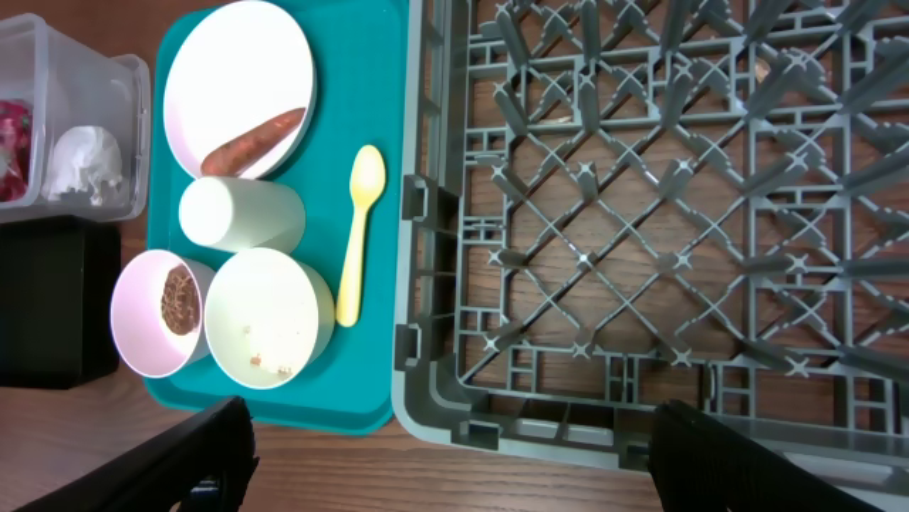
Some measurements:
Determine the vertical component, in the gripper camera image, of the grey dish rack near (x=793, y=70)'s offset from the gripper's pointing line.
Up by 0.059 m
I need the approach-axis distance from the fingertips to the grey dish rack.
0.191 m
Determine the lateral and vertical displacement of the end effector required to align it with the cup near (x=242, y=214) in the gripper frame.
Left by 0.168 m; down by 0.052 m
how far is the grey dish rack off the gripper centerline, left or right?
Right by 0.181 m
